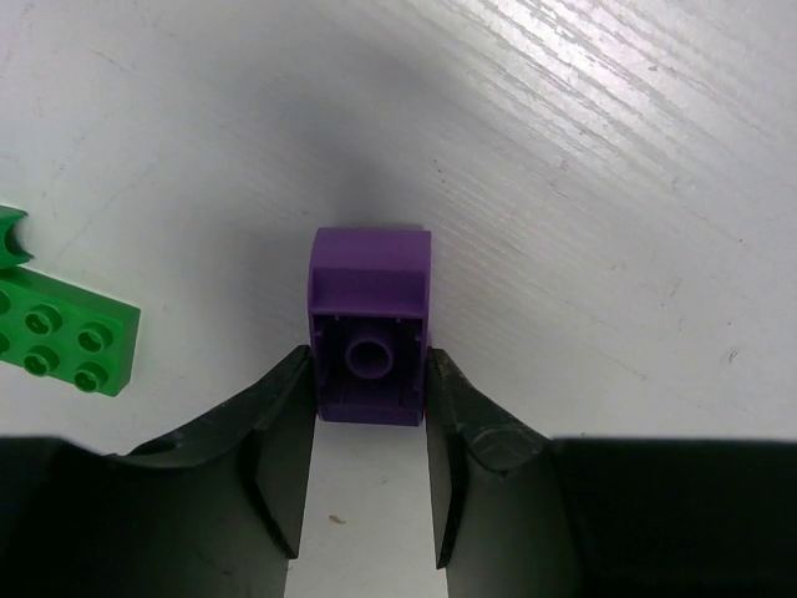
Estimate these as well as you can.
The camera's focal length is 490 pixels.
> Suppose the image is rotated so its left edge becomes the top edge. Would the small yellow-green studded plastic brick at (x=67, y=333) be above or below the purple plastic brick at (x=369, y=273)?
Above.
> If paper is unrolled rightward across the image from beyond both, which of the small yellow-green studded plastic brick at (x=67, y=333) or the purple plastic brick at (x=369, y=273) vanishes under it second?
The purple plastic brick.
